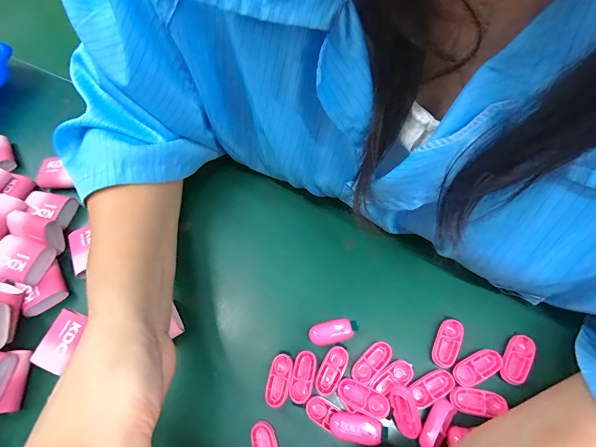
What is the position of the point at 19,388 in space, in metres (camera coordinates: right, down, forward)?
(-0.207, 0.122, 0.239)

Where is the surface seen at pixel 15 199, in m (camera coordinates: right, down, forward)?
(-0.261, -0.022, 0.297)

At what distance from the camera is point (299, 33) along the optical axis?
186mm

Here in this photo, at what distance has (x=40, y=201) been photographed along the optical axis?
0.305m

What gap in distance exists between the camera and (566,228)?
0.174 metres

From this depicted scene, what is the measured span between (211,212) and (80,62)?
0.154 meters

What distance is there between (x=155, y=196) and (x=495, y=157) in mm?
223

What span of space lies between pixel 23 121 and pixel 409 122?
16.54 inches

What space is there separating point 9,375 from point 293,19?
1.018 ft

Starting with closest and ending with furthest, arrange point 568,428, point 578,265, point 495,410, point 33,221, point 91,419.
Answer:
point 91,419 → point 568,428 → point 578,265 → point 495,410 → point 33,221

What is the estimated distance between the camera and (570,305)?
21.3 centimetres

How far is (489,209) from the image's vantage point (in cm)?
18.0

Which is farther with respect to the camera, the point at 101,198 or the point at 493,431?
the point at 101,198

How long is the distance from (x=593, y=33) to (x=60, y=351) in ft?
1.184

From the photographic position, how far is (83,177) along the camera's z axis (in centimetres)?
23.2

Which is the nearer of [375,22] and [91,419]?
[91,419]

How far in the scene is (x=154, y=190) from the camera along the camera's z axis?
0.794 feet

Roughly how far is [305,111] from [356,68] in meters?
0.045

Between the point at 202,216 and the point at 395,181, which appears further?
the point at 202,216

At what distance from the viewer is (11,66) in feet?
1.237

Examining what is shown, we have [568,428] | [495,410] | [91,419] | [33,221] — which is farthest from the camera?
[33,221]

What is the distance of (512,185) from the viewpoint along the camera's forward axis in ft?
0.548

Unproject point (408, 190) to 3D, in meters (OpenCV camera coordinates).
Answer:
(0.069, -0.020, 0.201)
